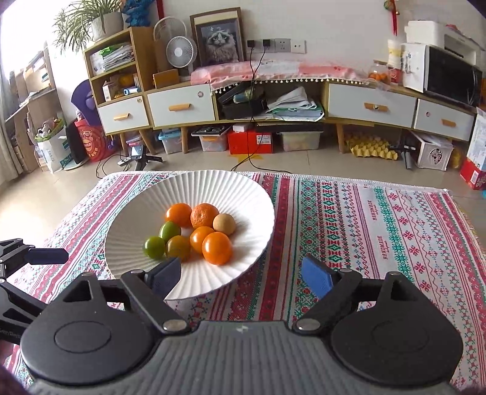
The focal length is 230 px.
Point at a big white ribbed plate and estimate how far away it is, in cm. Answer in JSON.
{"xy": [235, 194], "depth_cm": 29.9}
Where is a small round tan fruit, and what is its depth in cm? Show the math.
Pixel: (223, 222)
Opposite edges: (213, 219), (235, 227)
Size in pixels = √((235 - 213)² + (227 - 219)²) = 23 px
Real size ≈ 2.6 cm
Depth = focal length × real size / size in pixels = 230 × 2.6 / 23 = 26.0 cm
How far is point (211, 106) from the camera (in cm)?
101.1
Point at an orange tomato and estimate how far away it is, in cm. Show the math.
Pixel: (216, 244)
Opposite edges: (217, 231), (217, 265)
Size in pixels = 265 - 231 = 34 px
Real size ≈ 3.2 cm
Depth = focal length × real size / size in pixels = 230 × 3.2 / 34 = 21.6 cm
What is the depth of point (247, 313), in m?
0.203
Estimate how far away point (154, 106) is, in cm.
104.4
